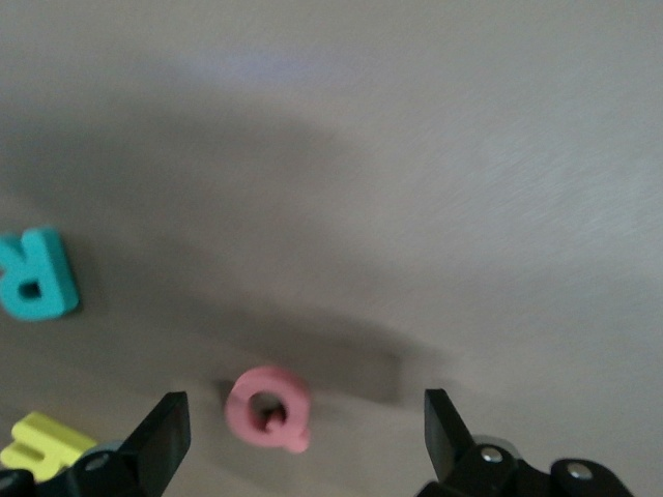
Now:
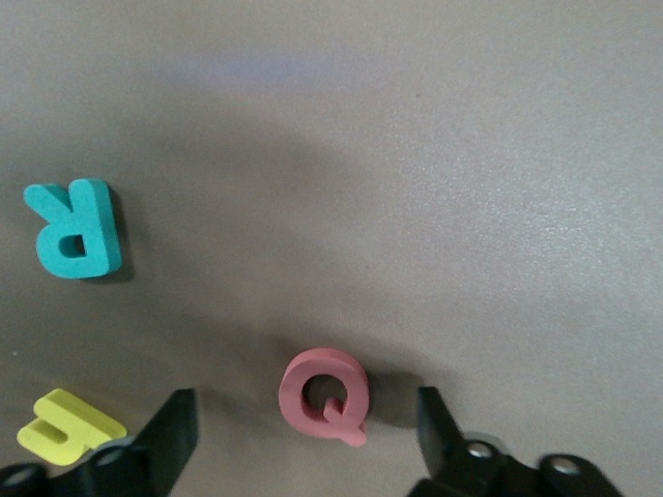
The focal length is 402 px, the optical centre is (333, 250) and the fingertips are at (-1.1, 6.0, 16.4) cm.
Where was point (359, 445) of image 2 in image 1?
[302, 451]
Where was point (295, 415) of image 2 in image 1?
[241, 427]
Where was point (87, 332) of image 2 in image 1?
[54, 363]
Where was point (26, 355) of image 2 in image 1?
[1, 387]
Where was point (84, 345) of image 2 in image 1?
[52, 374]
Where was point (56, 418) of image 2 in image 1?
[33, 439]
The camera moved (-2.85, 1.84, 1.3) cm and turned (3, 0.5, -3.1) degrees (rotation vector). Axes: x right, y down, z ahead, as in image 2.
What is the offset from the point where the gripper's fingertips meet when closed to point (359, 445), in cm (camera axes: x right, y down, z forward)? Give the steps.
Match in image 1: (302, 451)
Lens distortion: small
Corrected for the turn = (302, 451) rotated by (-3, -0.5, 3.1) degrees = (286, 476)
Parallax in x = 286 - 359 = -73 px
Pixels from centre = 286 - 333 = -47 px
Depth = (focal length × move right - pixels from centre × move ahead) / parallax = (402 × (-2.85) - (-47) × 1.3) / (-73) = (-1145.7 - (-61.1)) / (-73) = -1084.6 / (-73) = 14.9 cm
Right of the camera = (x - centre x) × depth / focal length = (359 - 333) × 14.9 / 402 = 1.0 cm
Down from the camera = (y - centre y) × depth / focal length = (445 - 250) × 14.9 / 402 = 7.2 cm
Offset = (right, down, depth) - fingertips = (1.0, 7.2, 14.9) - (-1.1, 6.0, 16.4) = (2.1, 1.2, -1.5) cm
Between the fingers? maybe
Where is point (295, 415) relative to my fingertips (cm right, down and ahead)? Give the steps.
Match in image 1: (241, 427)
Lens distortion: small
Corrected for the turn = (241, 427) rotated by (-3, -0.5, 3.1) degrees = (225, 448)
Parallax in x = 225 - 295 = -70 px
Pixels from centre = 225 - 333 = -108 px
Depth = (focal length × move right - pixels from centre × move ahead) / parallax = (402 × (-2.85) - (-108) × 1.3) / (-70) = (-1145.7 - (-140.4)) / (-70) = -1005.3 / (-70) = 14.4 cm
Right of the camera = (x - centre x) × depth / focal length = (295 - 333) × 14.4 / 402 = -1.4 cm
Down from the camera = (y - centre y) × depth / focal length = (415 - 250) × 14.4 / 402 = 5.9 cm
Offset = (right, down, depth) - fingertips = (-1.4, 5.9, 14.4) - (-1.1, 6.0, 16.4) = (-0.3, -0.1, -2.0) cm
Between the fingers? yes
